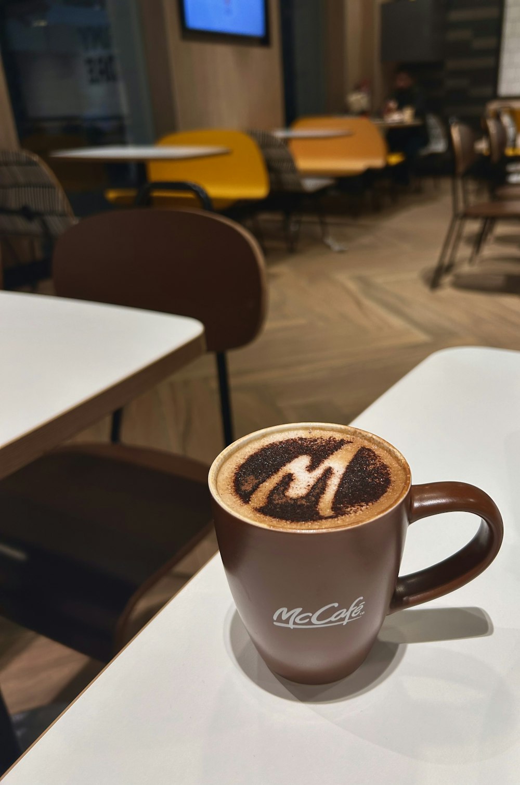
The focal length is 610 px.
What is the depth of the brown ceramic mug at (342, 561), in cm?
29.0
